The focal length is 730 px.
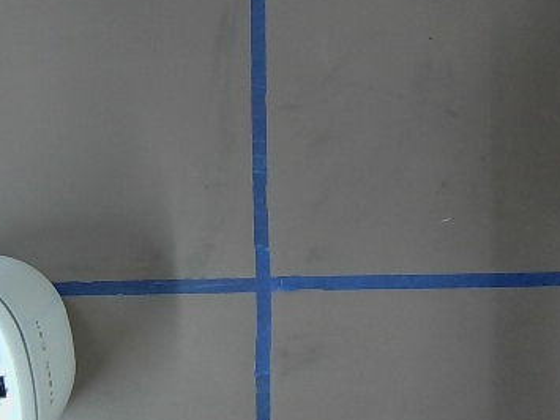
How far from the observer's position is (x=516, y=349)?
50.4 cm

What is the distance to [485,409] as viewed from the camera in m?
0.505

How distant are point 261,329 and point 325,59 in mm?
187

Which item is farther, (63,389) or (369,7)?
(369,7)

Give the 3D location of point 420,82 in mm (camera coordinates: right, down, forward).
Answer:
(94, -85, 493)

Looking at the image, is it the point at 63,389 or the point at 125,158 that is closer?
the point at 63,389

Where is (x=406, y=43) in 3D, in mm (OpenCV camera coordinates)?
(84, -111, 492)

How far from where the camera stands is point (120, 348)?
49.1 centimetres

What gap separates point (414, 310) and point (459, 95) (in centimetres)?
14.8

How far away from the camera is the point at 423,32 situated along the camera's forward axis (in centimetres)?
49.2

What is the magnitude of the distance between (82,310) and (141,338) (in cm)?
4.4

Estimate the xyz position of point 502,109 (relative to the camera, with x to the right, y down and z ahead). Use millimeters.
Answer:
(149, -67, 496)

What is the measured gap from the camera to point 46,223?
0.485m

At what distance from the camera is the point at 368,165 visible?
49.4cm

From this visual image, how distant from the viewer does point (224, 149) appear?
19.25 inches

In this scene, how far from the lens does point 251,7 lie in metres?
0.486

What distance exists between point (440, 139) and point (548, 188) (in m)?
0.081

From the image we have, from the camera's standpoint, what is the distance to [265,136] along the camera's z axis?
490mm

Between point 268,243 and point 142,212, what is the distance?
0.088 meters

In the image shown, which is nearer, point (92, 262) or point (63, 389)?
point (63, 389)

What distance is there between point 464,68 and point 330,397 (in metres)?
0.240
